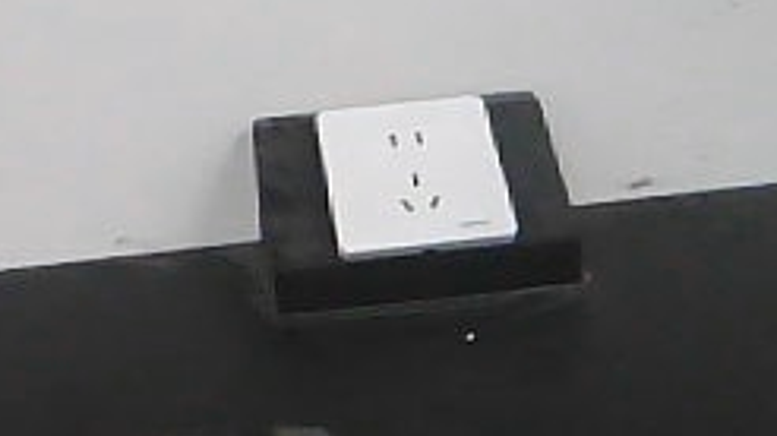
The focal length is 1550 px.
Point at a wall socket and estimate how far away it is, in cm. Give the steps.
Pixel: (415, 169)
Edges: (331, 186), (500, 167)
Size in the image = sqrt((500 - 331)**2 + (186 - 167)**2) = 170 px
True size ~ 8.4 cm
Depth = focal length * true size / size in the image = 1550 * 8.4 / 170 = 76.6 cm
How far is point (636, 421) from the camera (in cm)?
62.4
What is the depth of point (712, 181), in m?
0.83
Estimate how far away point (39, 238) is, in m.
0.81
